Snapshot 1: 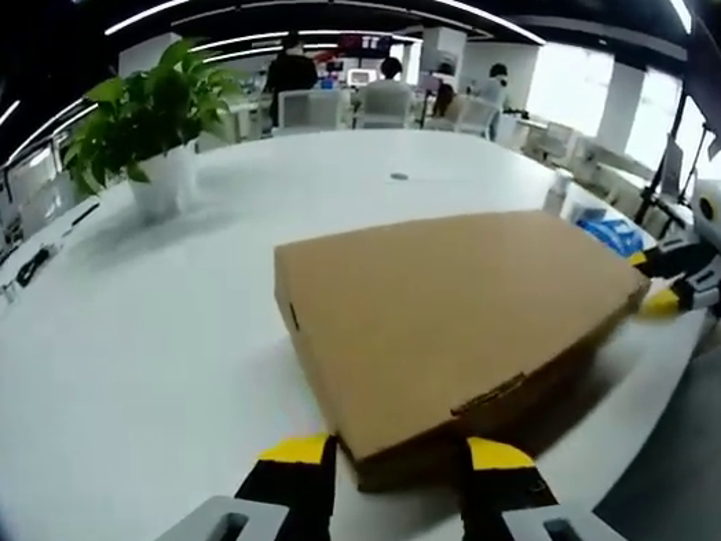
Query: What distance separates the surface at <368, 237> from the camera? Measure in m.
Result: 0.19 m
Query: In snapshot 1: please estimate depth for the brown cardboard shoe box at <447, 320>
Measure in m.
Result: 0.13 m
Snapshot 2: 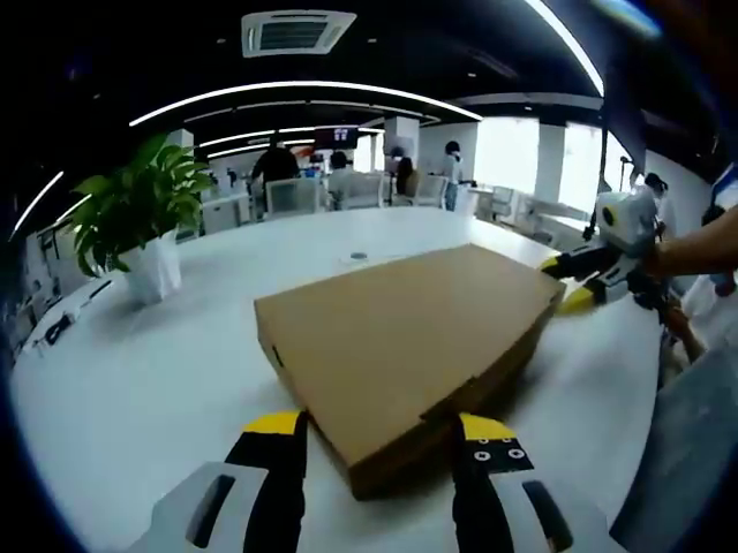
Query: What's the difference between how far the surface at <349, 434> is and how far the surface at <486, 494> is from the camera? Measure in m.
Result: 0.04 m
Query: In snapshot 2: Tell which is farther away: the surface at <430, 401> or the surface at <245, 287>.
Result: the surface at <245, 287>
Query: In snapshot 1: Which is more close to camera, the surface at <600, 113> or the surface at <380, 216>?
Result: the surface at <380, 216>
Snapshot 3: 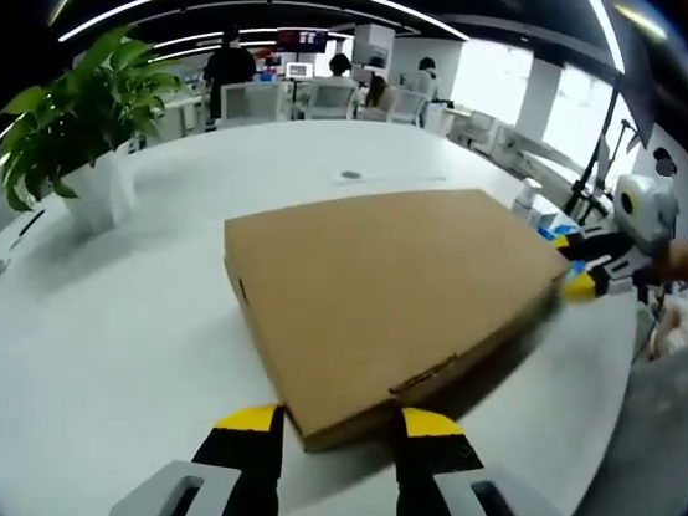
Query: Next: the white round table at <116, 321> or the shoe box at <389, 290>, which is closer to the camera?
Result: the shoe box
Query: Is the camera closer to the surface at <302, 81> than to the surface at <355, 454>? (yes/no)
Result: no
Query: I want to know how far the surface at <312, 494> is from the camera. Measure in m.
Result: 0.12 m
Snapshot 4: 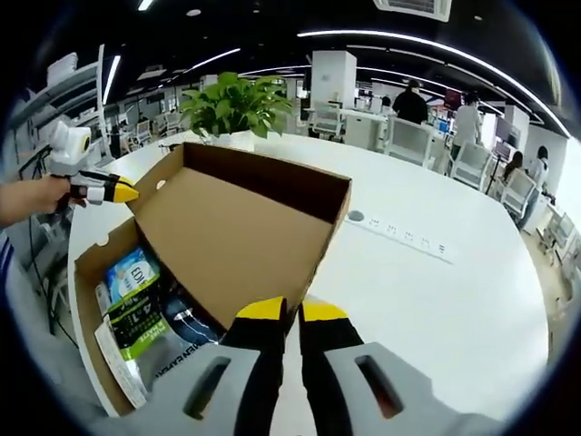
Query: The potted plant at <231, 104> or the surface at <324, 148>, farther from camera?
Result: the surface at <324, 148>
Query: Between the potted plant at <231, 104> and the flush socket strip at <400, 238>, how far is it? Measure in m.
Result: 0.57 m
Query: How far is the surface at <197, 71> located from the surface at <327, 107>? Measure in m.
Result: 5.43 m
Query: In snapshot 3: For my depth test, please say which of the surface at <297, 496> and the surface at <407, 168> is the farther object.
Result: the surface at <407, 168>
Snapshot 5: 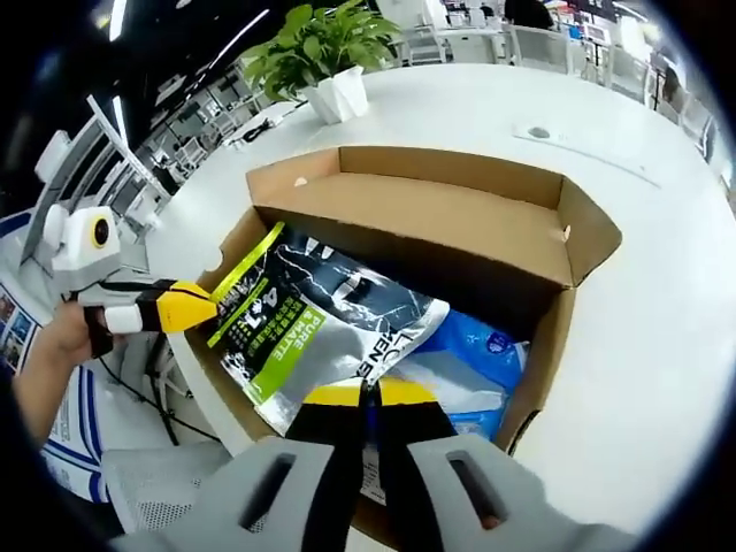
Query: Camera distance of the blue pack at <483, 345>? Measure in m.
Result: 0.13 m
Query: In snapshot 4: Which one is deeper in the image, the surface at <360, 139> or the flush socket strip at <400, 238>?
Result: the surface at <360, 139>
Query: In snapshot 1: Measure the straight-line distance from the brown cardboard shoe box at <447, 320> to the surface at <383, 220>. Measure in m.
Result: 0.31 m
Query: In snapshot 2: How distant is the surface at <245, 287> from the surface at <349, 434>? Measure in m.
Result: 0.40 m
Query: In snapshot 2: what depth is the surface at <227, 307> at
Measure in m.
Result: 0.34 m
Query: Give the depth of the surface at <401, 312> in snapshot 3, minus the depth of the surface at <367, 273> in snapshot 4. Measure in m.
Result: -0.15 m
